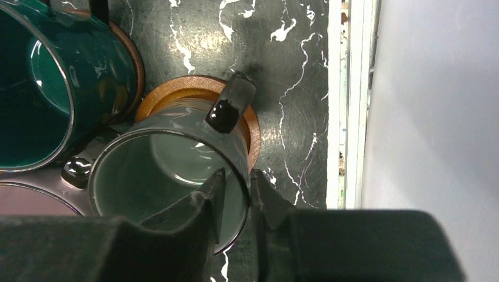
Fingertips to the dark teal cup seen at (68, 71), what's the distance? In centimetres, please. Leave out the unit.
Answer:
9.9
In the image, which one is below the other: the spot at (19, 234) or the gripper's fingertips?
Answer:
the spot at (19, 234)
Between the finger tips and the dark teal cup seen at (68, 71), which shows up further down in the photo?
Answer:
the finger tips
